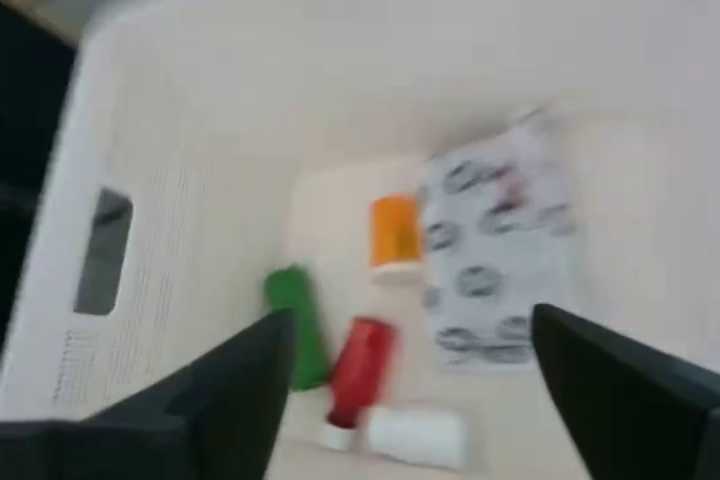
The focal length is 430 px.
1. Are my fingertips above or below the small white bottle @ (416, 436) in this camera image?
The fingertips appear above the small white bottle @ (416, 436) in the camera image.
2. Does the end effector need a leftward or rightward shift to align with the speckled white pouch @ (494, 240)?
Right, no doubt.
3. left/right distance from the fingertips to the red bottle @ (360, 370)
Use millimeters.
About 18 millimeters left.
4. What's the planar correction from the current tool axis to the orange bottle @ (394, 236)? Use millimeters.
Aligning the claw with the orange bottle @ (394, 236) in the gripper's own frame takes 8 millimeters right and 54 millimeters down.
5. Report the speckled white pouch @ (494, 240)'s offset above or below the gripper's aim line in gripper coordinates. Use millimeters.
It's 43 millimeters down.
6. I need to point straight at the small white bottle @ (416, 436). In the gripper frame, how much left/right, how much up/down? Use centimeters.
Move the gripper 2.3 centimeters right and 18.2 centimeters down.
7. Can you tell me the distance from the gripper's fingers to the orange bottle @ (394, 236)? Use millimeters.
Distance is 227 millimeters.
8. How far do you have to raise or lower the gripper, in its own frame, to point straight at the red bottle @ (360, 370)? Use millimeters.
For the arm to point straight at the red bottle @ (360, 370), its up/down shift in the tool frame is 147 millimeters down.
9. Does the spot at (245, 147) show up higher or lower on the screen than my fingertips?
The spot at (245, 147) is higher in the 2D image.
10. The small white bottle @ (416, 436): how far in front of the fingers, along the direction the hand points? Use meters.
About 0.149 meters.
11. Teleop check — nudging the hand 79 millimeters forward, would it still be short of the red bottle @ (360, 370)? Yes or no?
Yes.
